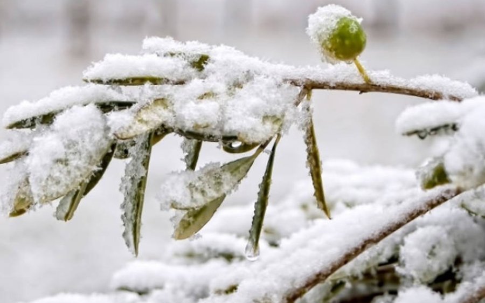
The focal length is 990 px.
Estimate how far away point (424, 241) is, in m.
0.461
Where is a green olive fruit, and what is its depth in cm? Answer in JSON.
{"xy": [345, 40], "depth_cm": 37.1}
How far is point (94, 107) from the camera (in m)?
0.377
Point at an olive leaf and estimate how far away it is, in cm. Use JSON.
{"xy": [52, 114], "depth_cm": 38.1}
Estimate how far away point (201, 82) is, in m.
0.377
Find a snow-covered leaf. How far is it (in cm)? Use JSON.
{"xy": [261, 207], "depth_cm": 38.6}
